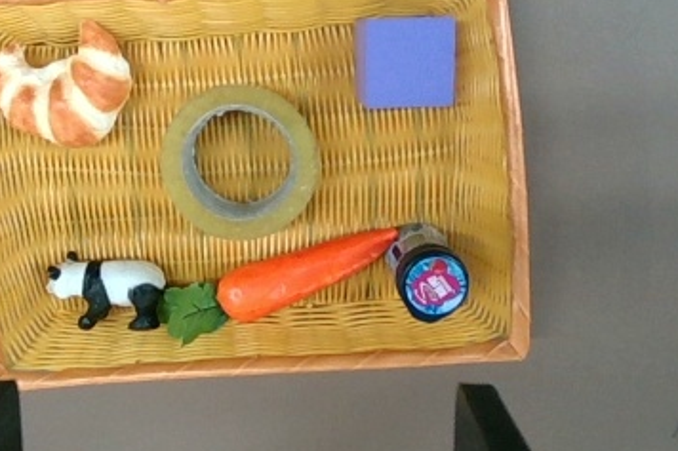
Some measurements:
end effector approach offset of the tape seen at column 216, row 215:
36.7 cm.
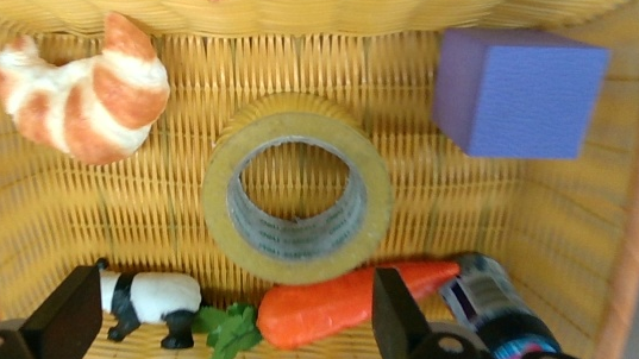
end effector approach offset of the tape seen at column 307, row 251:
12.7 cm.
